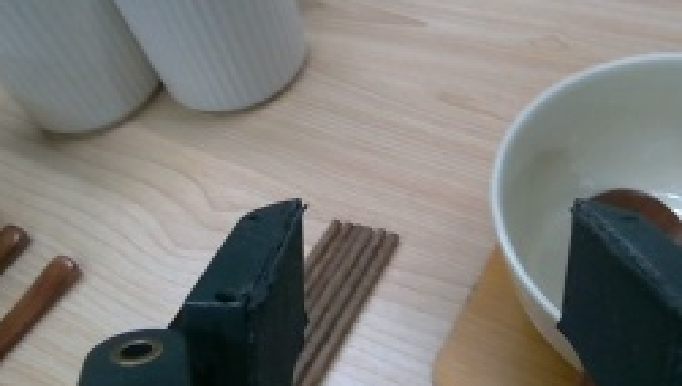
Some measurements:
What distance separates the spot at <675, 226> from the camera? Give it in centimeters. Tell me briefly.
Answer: The camera is separated from the spot at <675, 226> by 20.7 cm.
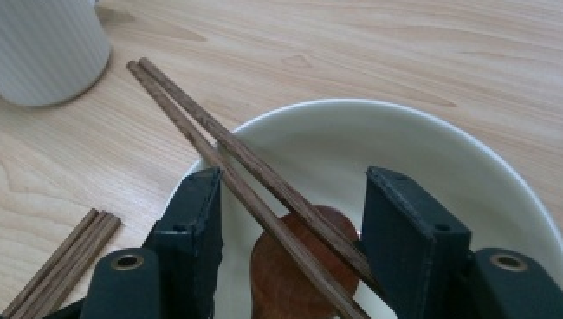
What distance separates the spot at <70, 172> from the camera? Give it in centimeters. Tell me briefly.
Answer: The camera is separated from the spot at <70, 172> by 22.1 cm.
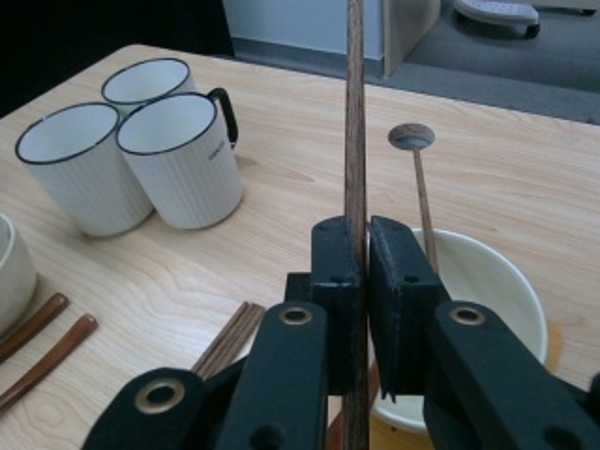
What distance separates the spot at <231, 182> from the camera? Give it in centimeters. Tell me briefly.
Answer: The camera is separated from the spot at <231, 182> by 37.5 cm.
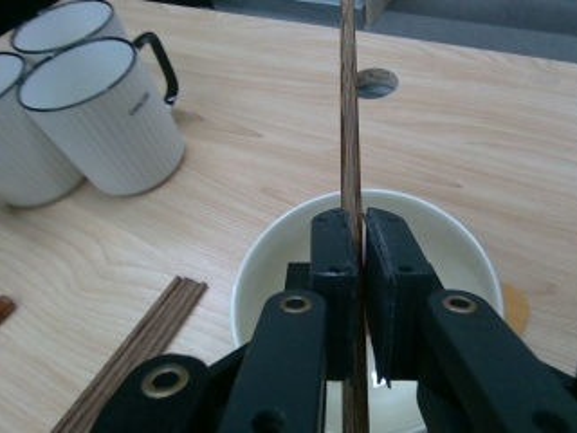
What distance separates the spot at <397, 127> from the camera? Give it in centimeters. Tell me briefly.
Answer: The camera is separated from the spot at <397, 127> by 33.2 cm.
